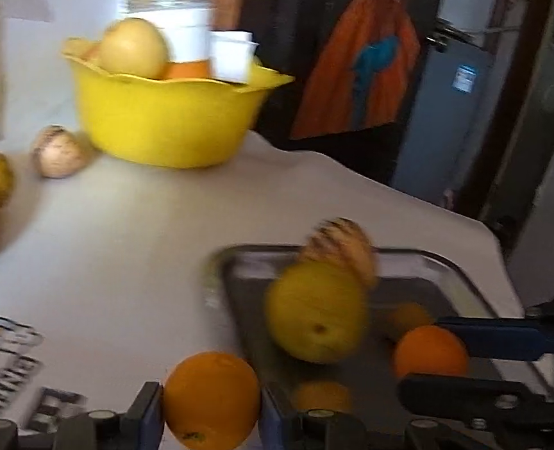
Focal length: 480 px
the point at column 396, row 260 camera range: 363 millimeters
the point at column 125, row 372 or the metal tray at pixel column 450, row 277 in front: the point at column 125, row 372
the table at pixel column 104, row 245 range from camera: 312 millimeters
camera range to the point at column 45, row 216: 326 millimeters
range to the point at column 201, row 186: 427 millimeters
the point at column 553, row 213 depth value: 1386 millimeters
true distance the table at pixel column 104, row 245 to the point at column 45, row 216: 59 millimeters
